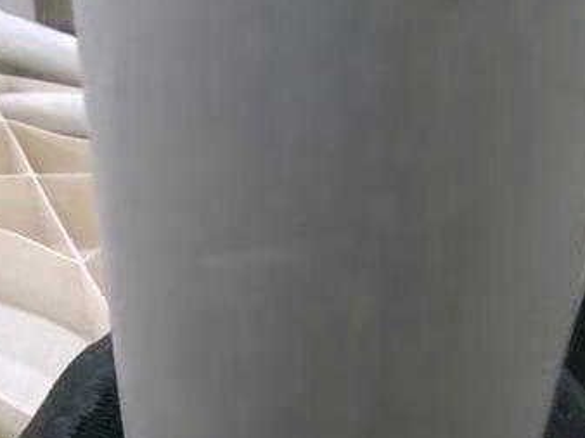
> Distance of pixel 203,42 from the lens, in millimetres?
49 mm
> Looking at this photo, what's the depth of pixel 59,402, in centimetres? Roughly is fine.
7 cm
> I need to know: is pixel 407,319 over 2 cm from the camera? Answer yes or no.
yes
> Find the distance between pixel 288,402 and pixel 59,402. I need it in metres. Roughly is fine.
0.03 m
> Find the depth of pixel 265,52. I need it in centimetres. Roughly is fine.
5 cm
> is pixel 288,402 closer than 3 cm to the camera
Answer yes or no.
no
